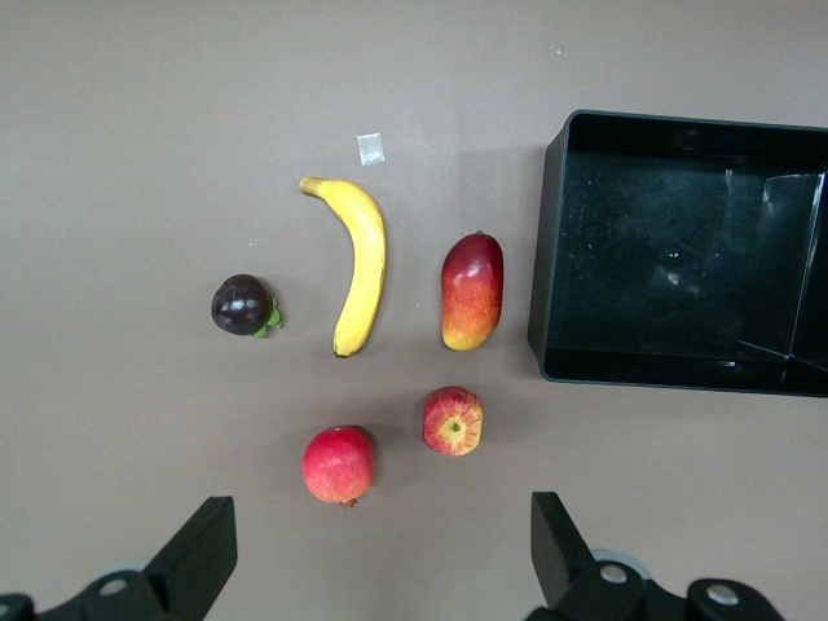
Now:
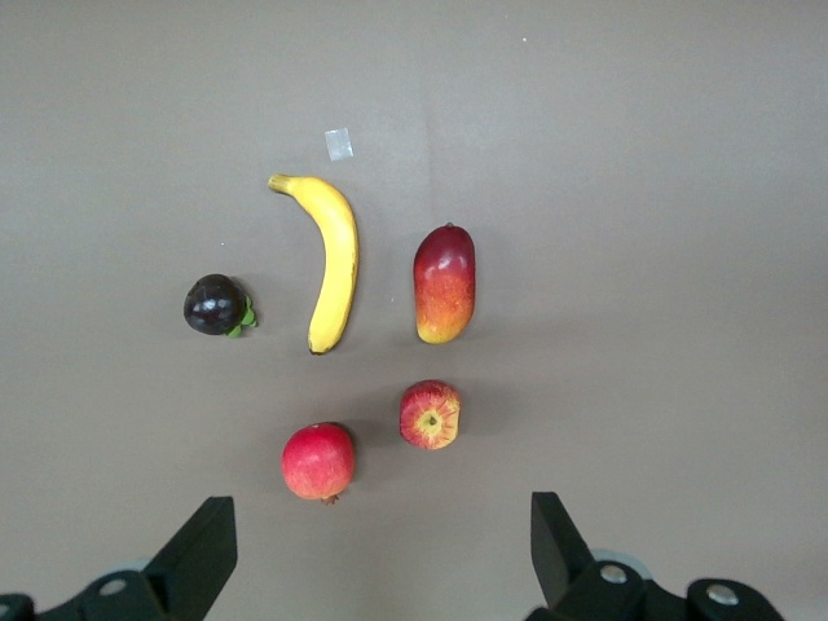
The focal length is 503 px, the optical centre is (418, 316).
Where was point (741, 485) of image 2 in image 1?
[761, 501]
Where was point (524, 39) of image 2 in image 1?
[559, 50]
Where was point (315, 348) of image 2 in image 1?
[339, 351]
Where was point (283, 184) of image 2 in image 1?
[314, 187]
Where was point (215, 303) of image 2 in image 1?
[243, 303]
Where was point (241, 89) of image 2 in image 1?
[276, 92]
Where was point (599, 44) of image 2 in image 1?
[633, 58]
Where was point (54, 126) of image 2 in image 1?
[90, 123]
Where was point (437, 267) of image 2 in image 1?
[467, 274]
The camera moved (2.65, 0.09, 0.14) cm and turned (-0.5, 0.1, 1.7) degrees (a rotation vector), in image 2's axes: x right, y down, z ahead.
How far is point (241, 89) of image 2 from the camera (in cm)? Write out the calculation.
Same point in image 1: (276, 92)
Lens distortion: small
Without the rotation = (276, 92) rotated by (0.5, -0.1, -1.7) degrees = (268, 91)
Shift in x = 268 - 241 = 27 px
Pixels from centre = 268 - 418 = -150 px
Depth = (focal length * move right - pixels from centre * move ahead) / shift = (503 * 2.65 - (-150) * 0.14) / 27 = (1332.95 - (-21)) / 27 = 1353.95 / 27 = 50.1 cm
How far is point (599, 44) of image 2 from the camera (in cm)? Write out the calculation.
Same point in image 1: (633, 58)
Lens distortion: small
Without the rotation = (633, 58) rotated by (0.5, -0.1, -1.7) degrees = (625, 46)
Shift in x = 625 - 599 = 26 px
Pixels from centre = 625 - 418 = 207 px
Depth = (focal length * move right - pixels from centre * move ahead) / shift = (503 * 2.65 - 207 * 0.14) / 26 = (1332.95 - 28.98) / 26 = 1303.97 / 26 = 50.2 cm
